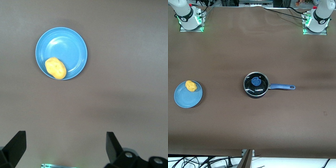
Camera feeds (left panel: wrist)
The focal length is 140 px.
> In this wrist-cam shot, should you move up or down to point straight at the potato located at [55, 68]?
up
> gap between jaw tips and the plate located at [68, 43]? I need it in centimetres.
43.0
> How far is the potato located at [55, 68] in front of your fingers, counting only the gripper's forward direction? I need it in centimetres.
35.5
> What left-right shift would put the TCP in line with the potato located at [55, 68]? I need it in centimetres. Positive means right.
-6.2
